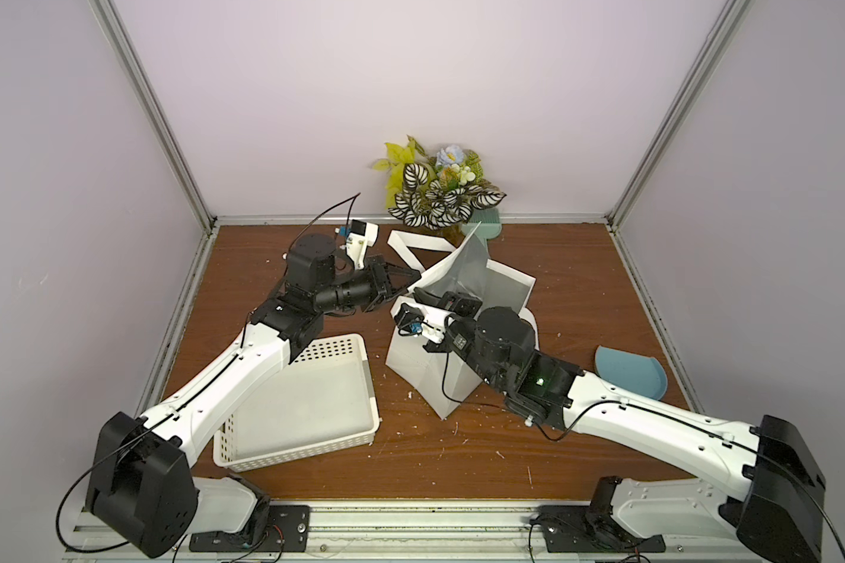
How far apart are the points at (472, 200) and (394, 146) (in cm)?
25.8
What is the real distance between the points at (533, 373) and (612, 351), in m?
0.483
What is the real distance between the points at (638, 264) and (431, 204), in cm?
65.9
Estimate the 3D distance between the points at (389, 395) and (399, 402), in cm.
2.7
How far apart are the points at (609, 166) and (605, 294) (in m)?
0.336
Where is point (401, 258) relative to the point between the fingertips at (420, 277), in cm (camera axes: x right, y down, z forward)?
-3.0, -3.2, 3.0
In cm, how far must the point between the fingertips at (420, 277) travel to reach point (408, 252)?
6.4
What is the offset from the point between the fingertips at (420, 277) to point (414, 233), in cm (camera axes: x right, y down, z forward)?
-0.4, -7.8, 7.0
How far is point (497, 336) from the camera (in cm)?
52.7
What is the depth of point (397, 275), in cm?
71.9
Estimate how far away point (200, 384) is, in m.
0.479
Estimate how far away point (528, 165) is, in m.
1.123
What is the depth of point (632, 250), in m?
1.210
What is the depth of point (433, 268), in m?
0.745
